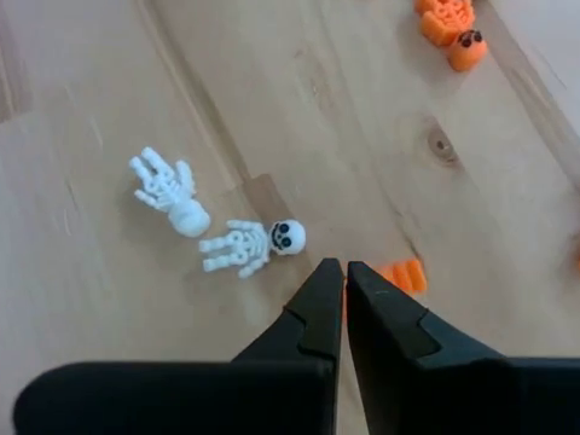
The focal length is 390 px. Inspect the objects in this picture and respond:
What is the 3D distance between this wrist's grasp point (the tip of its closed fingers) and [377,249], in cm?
3.2

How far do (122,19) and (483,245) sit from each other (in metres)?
0.164

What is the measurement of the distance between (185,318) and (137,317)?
0.017 meters

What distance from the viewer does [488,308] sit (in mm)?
130

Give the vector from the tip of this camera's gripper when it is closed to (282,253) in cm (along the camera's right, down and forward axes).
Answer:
(-1.9, -0.6, 2.1)

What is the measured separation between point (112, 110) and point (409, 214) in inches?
4.65

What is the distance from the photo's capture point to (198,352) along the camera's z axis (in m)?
0.135

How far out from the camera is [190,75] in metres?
0.153

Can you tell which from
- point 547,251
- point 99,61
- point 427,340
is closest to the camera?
point 427,340

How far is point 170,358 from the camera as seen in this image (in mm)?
135

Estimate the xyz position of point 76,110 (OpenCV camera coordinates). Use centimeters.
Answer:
(-8.2, -4.1, 15.4)

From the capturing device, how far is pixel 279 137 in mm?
146

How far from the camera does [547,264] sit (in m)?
0.131

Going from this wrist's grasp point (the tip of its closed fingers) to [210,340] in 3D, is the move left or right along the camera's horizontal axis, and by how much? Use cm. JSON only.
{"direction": "left", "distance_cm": 4.4}

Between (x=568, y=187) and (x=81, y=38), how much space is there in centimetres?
19.5

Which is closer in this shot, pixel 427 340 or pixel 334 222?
pixel 427 340

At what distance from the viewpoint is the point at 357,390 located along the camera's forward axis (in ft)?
0.424

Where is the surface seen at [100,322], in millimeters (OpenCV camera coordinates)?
(-65, 36, 139)

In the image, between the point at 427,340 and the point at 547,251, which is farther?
the point at 547,251

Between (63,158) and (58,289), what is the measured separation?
0.158 ft

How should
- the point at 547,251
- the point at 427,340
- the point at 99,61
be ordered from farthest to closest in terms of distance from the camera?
1. the point at 99,61
2. the point at 547,251
3. the point at 427,340

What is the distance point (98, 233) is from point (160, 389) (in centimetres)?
12.5

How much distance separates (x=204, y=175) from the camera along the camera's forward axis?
0.478 ft

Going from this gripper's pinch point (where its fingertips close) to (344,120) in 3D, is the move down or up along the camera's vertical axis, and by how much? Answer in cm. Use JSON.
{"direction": "up", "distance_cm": 5.4}

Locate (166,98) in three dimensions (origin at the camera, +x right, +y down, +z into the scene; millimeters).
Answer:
(-47, -46, 152)

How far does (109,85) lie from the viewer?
0.507ft

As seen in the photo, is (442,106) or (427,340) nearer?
(427,340)
